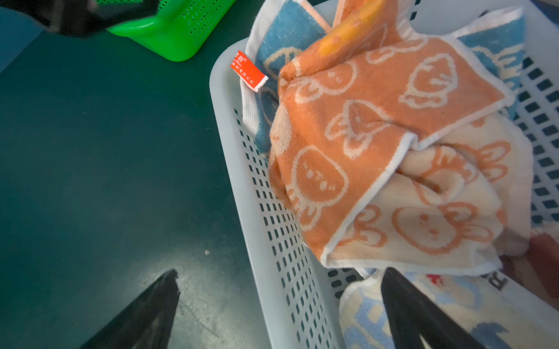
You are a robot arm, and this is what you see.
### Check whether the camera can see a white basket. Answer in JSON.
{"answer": true}

